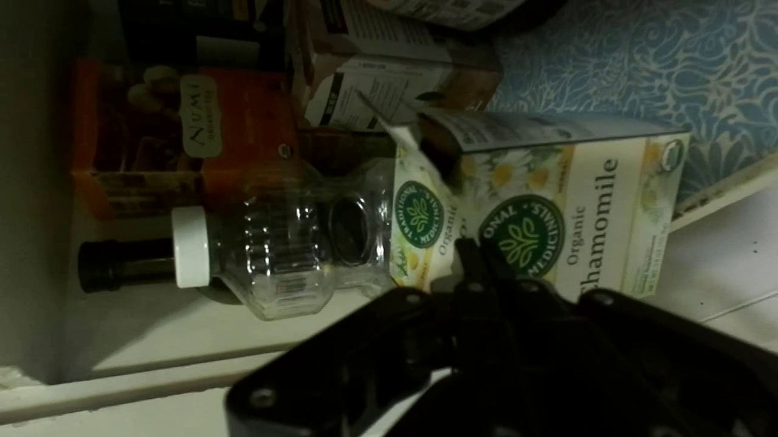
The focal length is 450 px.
After a pan to centre the orange Numi box @ column 182, row 131 that goes twice as far as needed, on which side of centre does the orange Numi box @ column 182, row 131 end up, left or right? right
Which direction of camera yaw, right or left, would take the orange Numi box @ column 182, row 131 farther from the middle of the image? right
